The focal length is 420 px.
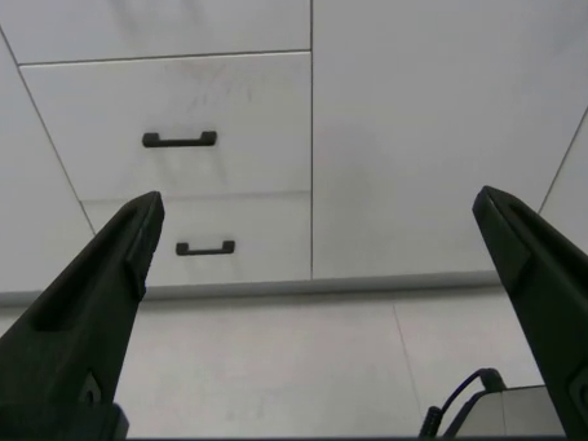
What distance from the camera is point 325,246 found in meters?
0.76

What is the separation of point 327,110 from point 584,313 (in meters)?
0.54

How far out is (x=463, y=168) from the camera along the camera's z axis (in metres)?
0.67

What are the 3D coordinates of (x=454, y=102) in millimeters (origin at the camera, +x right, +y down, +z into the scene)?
(223, -164, 593)

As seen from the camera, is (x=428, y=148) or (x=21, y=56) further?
(x=428, y=148)

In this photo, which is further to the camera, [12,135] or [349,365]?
[349,365]

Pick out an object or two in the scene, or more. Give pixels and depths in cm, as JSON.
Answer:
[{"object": "floor", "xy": [266, 366], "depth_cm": 79.0}]

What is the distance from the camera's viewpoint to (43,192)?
25.67 inches

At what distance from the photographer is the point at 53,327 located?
0.271ft

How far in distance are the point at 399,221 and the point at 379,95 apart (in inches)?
9.40

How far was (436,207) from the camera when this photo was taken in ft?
2.34

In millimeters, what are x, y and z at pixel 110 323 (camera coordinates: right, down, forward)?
(-40, 22, 90)

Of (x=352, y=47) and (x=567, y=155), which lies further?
(x=567, y=155)

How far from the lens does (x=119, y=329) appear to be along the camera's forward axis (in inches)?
3.78

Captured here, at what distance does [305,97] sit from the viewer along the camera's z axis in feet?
1.90

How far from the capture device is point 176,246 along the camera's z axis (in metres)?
0.73

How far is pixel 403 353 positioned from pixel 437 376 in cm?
7.2

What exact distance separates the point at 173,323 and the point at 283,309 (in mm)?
229
